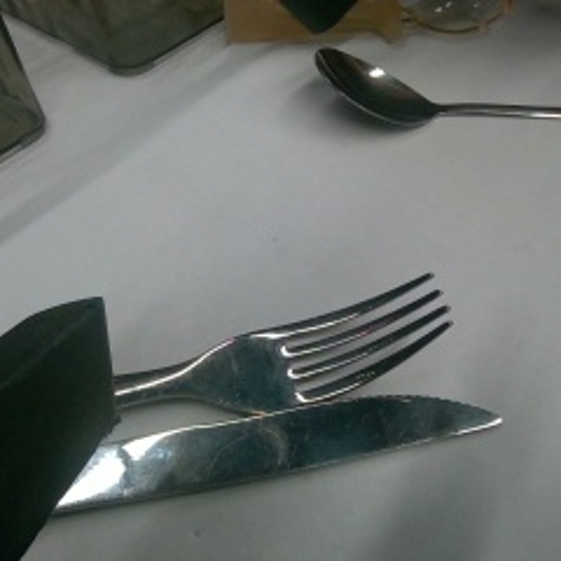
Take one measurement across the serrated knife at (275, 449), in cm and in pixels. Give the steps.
Real size ≈ 1.4 cm
Opposite edges: (269, 415), (280, 475)
Size in the image = sqrt((280 - 269)^2 + (475 - 415)^2) = 61 px
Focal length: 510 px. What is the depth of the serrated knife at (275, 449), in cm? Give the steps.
Distance = focal length * real size / size in the image = 510 * 1.4 / 61 = 11.7 cm
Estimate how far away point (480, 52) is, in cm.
23.2
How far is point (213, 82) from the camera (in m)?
0.208
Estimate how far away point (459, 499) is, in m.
0.119
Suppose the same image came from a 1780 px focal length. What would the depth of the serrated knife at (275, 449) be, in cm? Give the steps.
Distance = focal length * real size / size in the image = 1780 * 1.4 / 61 = 40.9 cm
